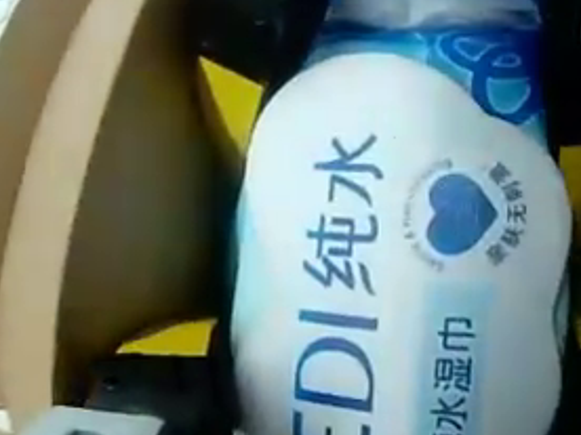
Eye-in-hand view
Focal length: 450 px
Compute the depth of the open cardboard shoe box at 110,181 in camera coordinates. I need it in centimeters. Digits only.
8.8
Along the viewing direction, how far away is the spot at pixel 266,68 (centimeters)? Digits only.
9.9
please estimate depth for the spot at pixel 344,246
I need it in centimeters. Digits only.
9.5
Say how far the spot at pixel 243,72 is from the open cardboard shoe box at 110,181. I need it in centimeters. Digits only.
4.1
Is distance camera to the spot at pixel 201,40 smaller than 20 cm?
yes
